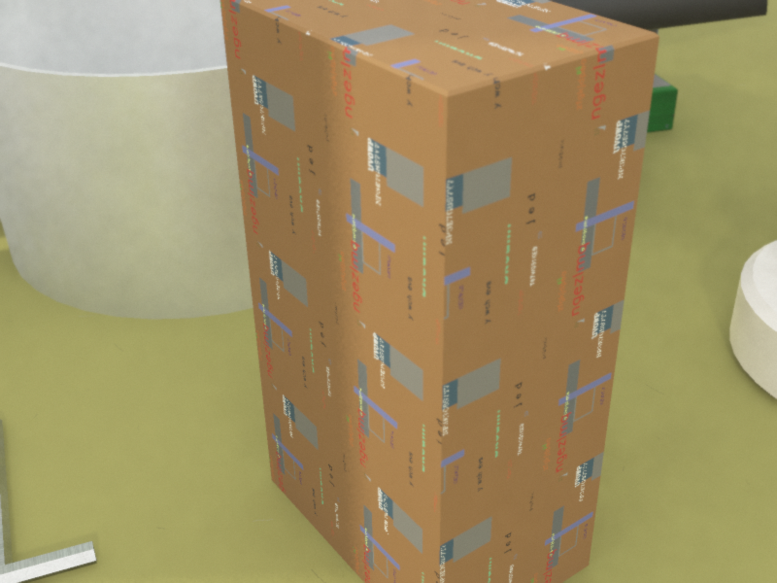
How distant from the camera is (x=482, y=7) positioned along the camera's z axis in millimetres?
239

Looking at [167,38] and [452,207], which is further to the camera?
[167,38]

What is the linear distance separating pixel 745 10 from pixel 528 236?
0.746ft

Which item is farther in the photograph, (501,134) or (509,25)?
(509,25)

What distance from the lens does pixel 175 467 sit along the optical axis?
1.163 ft

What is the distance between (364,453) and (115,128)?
18.9 cm

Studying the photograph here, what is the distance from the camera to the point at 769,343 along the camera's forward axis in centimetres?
37.3

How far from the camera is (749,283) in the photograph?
39.3 cm

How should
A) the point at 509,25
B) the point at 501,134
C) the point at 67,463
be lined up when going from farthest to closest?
the point at 67,463 → the point at 509,25 → the point at 501,134

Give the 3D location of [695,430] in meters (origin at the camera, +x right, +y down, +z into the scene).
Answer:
(0.117, 0.053, 0.367)

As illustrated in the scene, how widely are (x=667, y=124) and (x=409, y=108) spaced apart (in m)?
0.450

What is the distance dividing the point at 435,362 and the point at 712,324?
9.52 inches

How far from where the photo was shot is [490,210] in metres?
0.211

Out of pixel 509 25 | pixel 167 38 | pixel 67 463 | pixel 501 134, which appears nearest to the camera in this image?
pixel 501 134

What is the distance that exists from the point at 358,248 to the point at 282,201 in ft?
0.123

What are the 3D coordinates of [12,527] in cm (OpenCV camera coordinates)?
(-12.9, 8.1, 33.0)

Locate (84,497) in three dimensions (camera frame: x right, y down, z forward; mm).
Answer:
(-108, 73, 342)

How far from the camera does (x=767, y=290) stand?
38.6 cm

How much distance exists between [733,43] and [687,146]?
217mm

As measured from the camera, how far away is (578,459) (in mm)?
278

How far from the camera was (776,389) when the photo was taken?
375mm

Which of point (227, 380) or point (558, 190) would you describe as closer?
point (558, 190)

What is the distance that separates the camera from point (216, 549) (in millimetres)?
320
